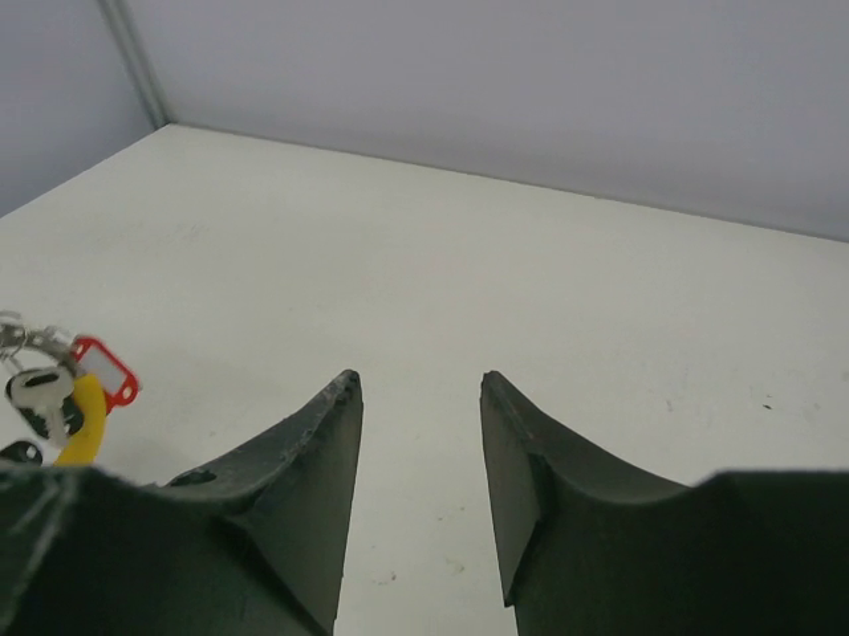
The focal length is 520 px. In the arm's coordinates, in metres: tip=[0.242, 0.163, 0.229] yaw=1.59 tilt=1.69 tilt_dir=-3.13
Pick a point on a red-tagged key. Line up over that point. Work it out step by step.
Red-tagged key: at (96, 358)
Spot straight below the gripper: (445, 619)
Offset right in the picture ≈ -0.185 m
Offset up in the picture ≈ 0.093 m
Picture right, in the arm's axes = (cos(yaw), sin(yaw)) = (cos(1.59), sin(1.59)) = (-0.019, 1.000)
Picture up, in the arm's axes = (-sin(yaw), cos(yaw)) = (-1.000, -0.019)
Move = offset right × picture right + offset up × picture up = -0.185 × (-0.019, 1.000) + 0.093 × (-1.000, -0.019) = (-0.089, -0.187) m
Goal = tip + move = (0.242, 0.163) + (-0.089, -0.187) = (0.153, -0.024) m
Distance to move = √((-0.089)² + (-0.187)²) = 0.207 m
Lined up to begin with (within 0.02 m)? 0.207 ≥ 0.02, so no
